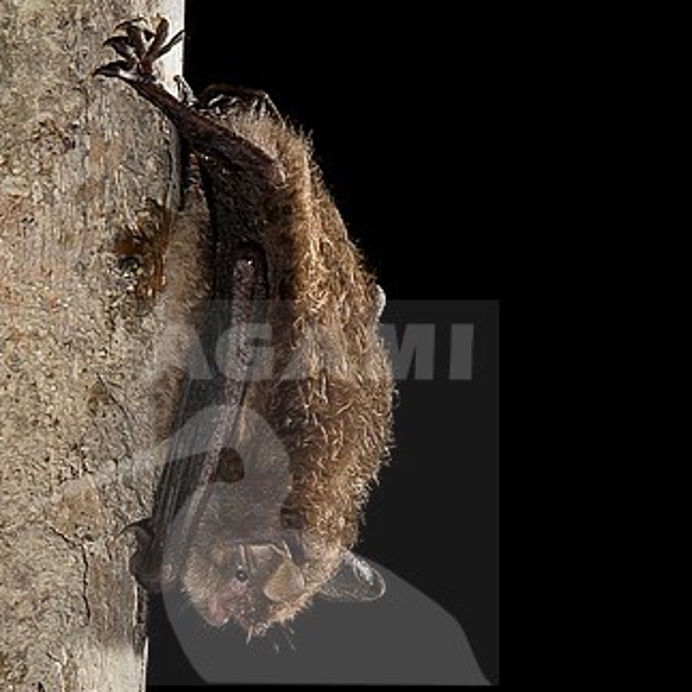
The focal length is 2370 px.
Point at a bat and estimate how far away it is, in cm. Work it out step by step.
Pixel: (268, 367)
Edge pixels: (161, 20), (286, 620)
Size in the image = sqrt((286 - 161)**2 + (620 - 20)**2) = 613 px
Real size ~ 9.6 cm
Distance from the camera = focal length * real size / size in the image = 2370 * 9.6 / 613 = 37.1 cm
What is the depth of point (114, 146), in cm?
32.6
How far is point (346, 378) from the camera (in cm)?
38.5
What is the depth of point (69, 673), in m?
0.309
